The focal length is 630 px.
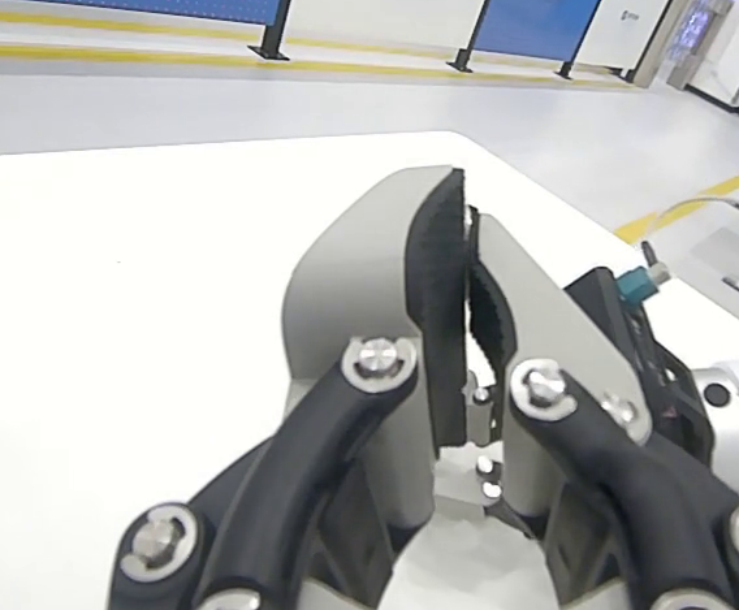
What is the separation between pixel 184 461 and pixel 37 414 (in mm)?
78

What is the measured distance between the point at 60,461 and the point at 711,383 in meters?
0.33

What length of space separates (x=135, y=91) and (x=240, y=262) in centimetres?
174.4

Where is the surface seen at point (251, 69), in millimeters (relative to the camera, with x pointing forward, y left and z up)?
(2439, 461, 913)

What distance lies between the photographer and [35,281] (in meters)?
0.43

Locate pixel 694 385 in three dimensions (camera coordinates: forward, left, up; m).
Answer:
(0.288, -0.158, -0.041)

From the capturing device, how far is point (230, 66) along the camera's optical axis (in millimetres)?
2389

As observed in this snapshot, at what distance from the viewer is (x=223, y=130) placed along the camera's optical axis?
1.99 metres

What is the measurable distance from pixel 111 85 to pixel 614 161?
2342mm

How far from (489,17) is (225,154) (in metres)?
3.43

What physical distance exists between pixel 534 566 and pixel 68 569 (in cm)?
23.2

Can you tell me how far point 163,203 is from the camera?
53.6 centimetres

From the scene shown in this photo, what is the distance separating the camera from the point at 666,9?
14.857 feet

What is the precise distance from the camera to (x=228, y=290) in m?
0.48

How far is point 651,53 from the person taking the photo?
467.0 cm

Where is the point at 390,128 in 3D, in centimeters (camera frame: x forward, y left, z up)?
(244.7, -7.8, 70.1)

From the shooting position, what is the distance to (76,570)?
302mm

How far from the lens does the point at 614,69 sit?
4824 millimetres
